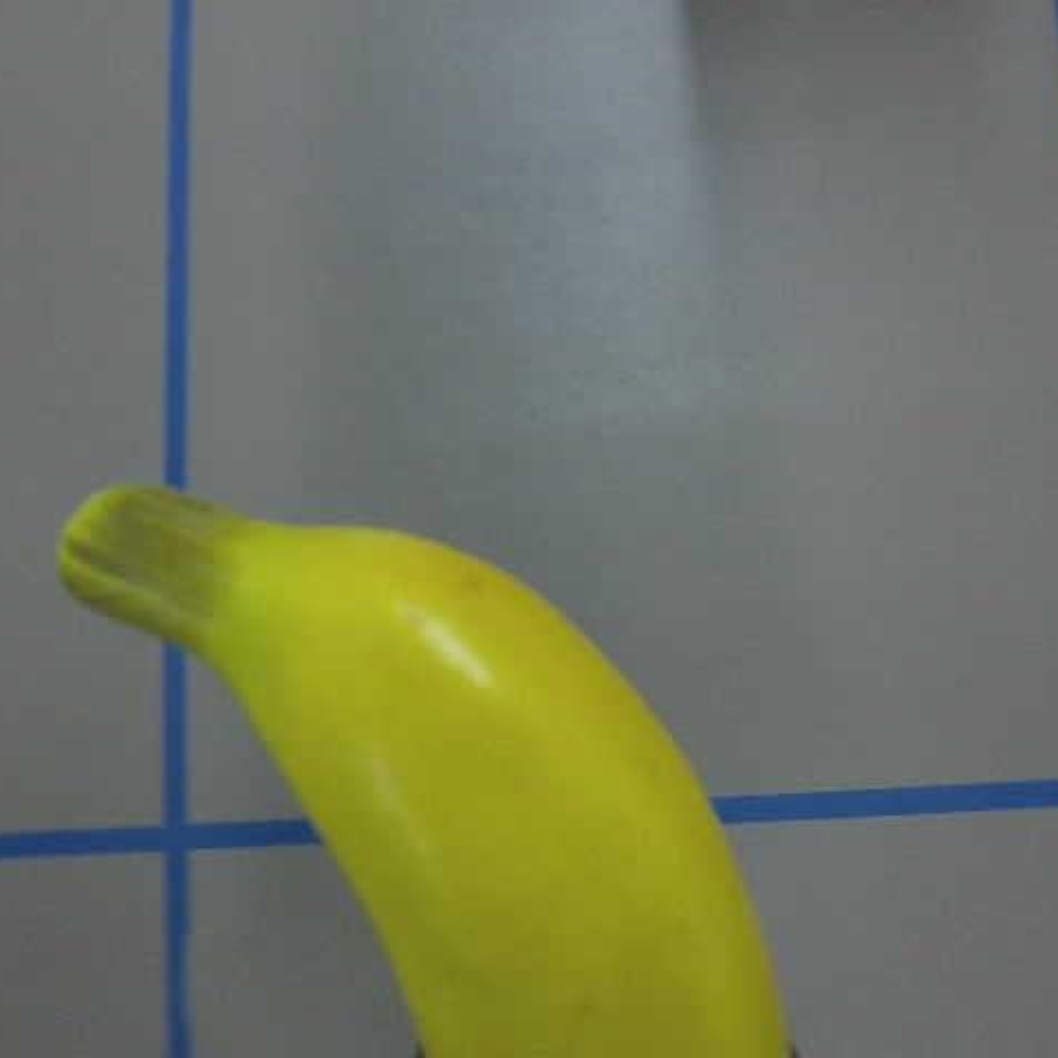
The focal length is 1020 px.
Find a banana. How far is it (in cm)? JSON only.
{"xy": [521, 827], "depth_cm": 12.2}
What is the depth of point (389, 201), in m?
0.453
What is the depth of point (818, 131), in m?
0.441
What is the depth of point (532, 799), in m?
0.123
